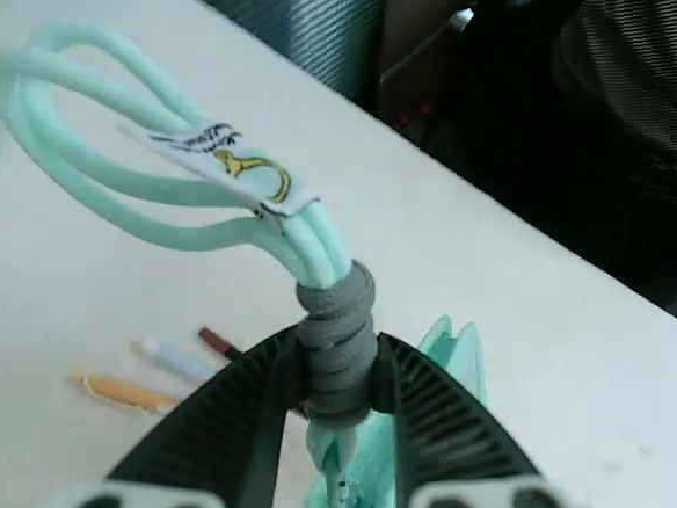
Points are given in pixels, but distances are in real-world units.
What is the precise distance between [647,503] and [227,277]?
14.03 inches

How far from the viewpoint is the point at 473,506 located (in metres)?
0.07

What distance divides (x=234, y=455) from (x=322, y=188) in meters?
0.41

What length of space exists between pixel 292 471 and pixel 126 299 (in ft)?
0.60

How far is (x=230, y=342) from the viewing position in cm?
40.0

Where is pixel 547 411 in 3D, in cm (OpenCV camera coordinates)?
(16.1, 12.1, 39.7)

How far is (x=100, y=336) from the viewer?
394 mm

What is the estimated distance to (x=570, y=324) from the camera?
1.441 ft

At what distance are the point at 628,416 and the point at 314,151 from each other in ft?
1.17

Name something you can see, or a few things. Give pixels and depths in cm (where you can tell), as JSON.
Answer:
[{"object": "small white tag", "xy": [224, 159], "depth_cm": 10.8}, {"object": "pouch", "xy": [450, 341]}, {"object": "grey wrapped collar", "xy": [343, 299], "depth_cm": 11.5}]

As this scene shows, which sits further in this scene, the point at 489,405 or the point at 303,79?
the point at 303,79

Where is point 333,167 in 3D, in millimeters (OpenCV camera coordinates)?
(-5, -83, 504)

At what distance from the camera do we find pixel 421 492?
0.08m

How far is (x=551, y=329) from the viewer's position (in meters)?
0.43

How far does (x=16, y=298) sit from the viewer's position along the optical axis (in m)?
0.40

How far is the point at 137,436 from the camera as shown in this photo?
35.9 cm

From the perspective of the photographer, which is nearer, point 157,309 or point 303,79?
point 157,309

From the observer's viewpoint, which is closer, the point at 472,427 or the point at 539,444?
the point at 472,427
